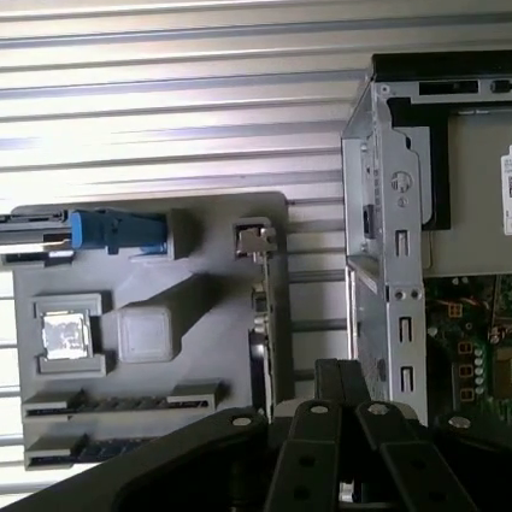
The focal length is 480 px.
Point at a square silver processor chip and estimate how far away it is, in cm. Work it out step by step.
Position in the image: (66, 337)
Edges: (42, 336), (89, 334)
Span in pixels = √((89 - 42)² + (336 - 334)²) = 47 px
Real span ≈ 3.6 cm
Distance = focal length · real span / span in pixels = 480 · 3.6 / 47 = 36.8 cm
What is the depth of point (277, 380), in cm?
37.7
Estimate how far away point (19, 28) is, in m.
0.37
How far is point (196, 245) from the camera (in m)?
0.37
